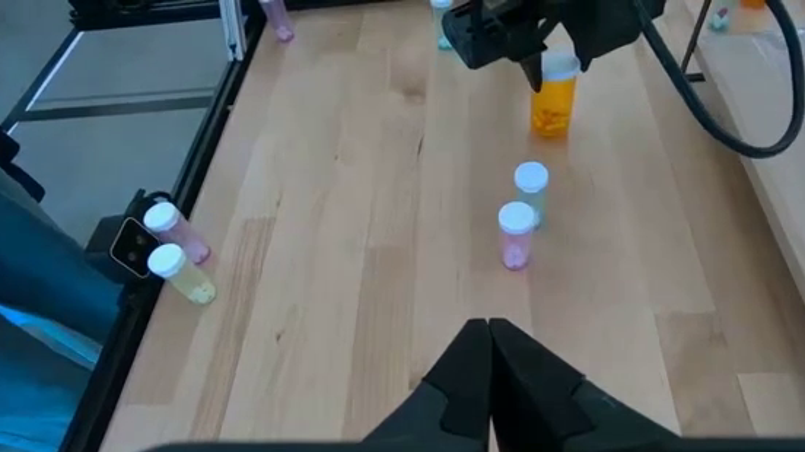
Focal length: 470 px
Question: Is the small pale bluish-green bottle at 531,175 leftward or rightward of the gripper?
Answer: Looks like right.

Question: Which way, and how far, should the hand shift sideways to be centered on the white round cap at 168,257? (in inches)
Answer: 9.1 inches to the left, approximately.

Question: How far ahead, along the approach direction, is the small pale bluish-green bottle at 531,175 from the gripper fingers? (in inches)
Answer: Close to 10.9 inches.

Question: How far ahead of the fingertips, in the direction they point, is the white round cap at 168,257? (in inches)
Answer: It's 9.7 inches.

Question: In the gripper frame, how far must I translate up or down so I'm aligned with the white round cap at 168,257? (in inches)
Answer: It's 2.9 inches down.

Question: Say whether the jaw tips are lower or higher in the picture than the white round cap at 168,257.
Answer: In the picture, the jaw tips appear lower than the white round cap at 168,257.

